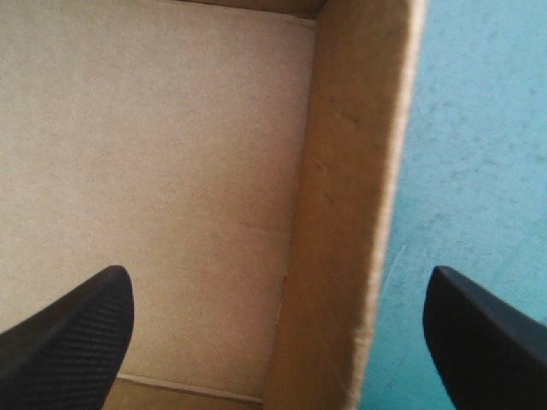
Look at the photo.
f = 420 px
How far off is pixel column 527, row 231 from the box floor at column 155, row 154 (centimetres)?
16.7 cm
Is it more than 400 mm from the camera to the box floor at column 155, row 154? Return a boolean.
False
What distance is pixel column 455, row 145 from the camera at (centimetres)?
18.4 cm
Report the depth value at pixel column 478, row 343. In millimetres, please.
94 mm
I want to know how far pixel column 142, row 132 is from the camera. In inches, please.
7.4 in
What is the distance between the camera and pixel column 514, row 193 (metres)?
0.184 m
